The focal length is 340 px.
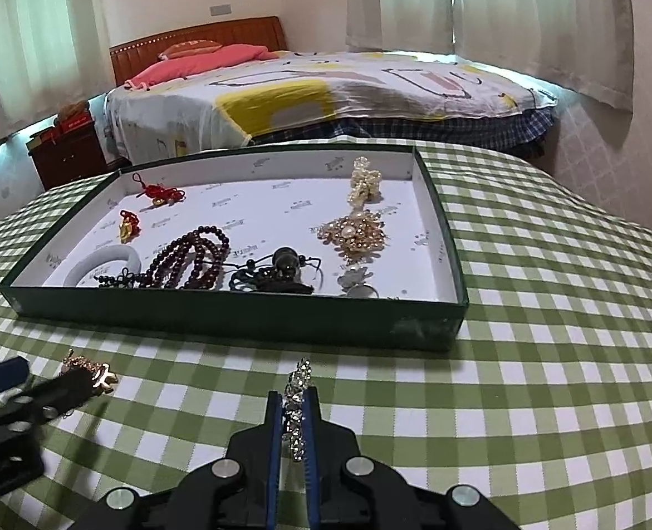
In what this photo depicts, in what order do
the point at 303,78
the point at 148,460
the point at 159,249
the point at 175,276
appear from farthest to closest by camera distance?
1. the point at 303,78
2. the point at 159,249
3. the point at 175,276
4. the point at 148,460

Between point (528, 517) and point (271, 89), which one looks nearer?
point (528, 517)

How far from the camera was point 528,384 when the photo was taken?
0.148 meters

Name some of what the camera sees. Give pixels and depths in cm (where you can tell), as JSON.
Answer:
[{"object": "black cord pendant", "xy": [280, 271]}, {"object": "green tray", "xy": [241, 319], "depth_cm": 16.7}, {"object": "white bangle", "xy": [102, 266]}]

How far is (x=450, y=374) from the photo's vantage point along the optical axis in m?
0.156

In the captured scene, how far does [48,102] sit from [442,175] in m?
2.537

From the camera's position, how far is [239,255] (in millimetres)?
239

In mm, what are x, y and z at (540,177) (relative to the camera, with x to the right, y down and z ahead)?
(322, -142, 427)

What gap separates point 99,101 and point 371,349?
2.560 m

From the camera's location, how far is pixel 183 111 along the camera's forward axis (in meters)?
0.607

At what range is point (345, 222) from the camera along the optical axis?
24.4 centimetres

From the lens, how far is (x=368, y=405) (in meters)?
0.145

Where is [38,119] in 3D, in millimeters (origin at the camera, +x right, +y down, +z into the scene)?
(-1870, -1109, 1541)

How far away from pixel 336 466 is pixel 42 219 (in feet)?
1.686

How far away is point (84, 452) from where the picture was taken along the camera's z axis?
0.388 ft

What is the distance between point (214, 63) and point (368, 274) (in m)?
2.149

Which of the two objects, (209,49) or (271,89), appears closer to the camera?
(271,89)

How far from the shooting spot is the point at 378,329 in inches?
6.33
